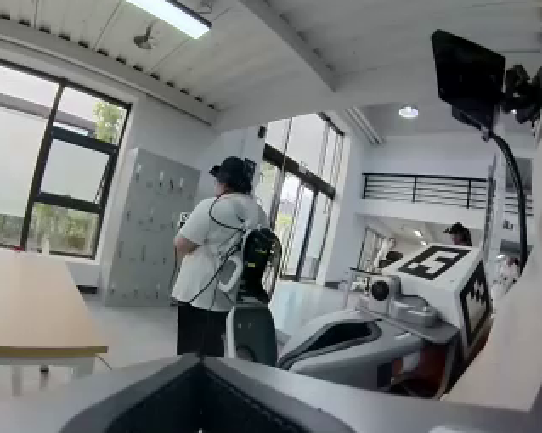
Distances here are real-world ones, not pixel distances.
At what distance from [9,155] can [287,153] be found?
4844 mm

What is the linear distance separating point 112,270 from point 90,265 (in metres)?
0.613

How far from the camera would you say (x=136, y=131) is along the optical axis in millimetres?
3179

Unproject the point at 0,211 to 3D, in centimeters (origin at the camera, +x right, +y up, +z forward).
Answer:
(-334.0, 12.2, 209.0)

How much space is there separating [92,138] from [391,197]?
5.951 m

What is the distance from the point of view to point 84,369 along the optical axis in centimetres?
53.0

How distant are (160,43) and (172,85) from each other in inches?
39.21

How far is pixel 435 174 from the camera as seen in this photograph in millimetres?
5347

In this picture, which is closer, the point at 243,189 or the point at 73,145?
the point at 243,189

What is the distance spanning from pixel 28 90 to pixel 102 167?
4.941 feet

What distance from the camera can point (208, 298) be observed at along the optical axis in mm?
1501

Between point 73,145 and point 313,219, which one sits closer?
point 73,145

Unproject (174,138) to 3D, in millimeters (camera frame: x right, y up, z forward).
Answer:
(-1426, 1222, 3631)

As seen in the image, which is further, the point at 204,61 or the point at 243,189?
the point at 204,61

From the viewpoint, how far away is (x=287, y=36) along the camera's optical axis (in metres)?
2.080

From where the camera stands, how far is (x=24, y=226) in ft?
7.549

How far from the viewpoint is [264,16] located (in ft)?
6.046

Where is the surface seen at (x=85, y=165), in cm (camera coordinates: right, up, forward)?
(-252.1, 76.5, 292.1)

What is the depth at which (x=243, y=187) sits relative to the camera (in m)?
1.702

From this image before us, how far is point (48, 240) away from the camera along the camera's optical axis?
243.3 cm

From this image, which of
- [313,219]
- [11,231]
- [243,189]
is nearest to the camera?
[243,189]

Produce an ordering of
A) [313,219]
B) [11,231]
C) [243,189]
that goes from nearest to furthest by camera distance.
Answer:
1. [243,189]
2. [11,231]
3. [313,219]

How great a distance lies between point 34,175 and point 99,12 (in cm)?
215.3
